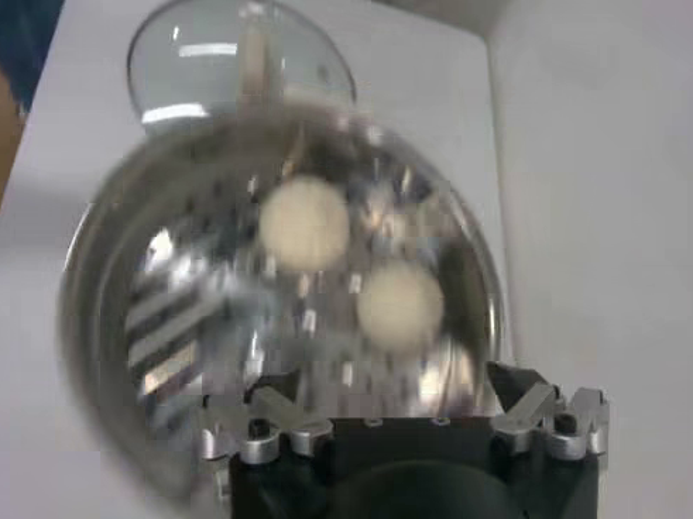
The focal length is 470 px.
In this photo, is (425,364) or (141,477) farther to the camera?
(425,364)

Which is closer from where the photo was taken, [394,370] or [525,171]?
[394,370]

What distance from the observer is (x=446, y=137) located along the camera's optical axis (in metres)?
0.677

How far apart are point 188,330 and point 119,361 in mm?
48

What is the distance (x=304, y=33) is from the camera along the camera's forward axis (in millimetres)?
669

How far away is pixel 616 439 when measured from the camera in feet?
1.454

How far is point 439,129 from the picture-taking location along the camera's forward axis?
2.226 ft

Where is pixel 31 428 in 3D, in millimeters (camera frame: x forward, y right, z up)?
(435, -282, -152)

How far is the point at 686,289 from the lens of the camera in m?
0.392

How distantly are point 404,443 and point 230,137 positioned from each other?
0.929 feet

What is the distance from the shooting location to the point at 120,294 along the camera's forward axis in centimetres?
34.1

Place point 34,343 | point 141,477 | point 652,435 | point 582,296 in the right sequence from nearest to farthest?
point 141,477 → point 652,435 → point 34,343 → point 582,296

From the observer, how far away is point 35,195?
0.504m

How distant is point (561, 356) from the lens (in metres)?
0.532

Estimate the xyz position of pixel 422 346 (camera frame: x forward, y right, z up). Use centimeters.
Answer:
(38.5, 6.4, -7.2)

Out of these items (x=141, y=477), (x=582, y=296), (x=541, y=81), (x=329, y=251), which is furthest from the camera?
(x=541, y=81)

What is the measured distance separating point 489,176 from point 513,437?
1.905 ft

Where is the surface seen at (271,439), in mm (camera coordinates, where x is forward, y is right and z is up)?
(150, -24, -57)

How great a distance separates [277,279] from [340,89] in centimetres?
37.0

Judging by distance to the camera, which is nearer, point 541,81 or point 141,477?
point 141,477

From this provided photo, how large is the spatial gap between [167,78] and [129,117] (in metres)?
0.072

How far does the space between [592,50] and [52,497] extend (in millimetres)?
726

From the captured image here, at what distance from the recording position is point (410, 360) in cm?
39.3
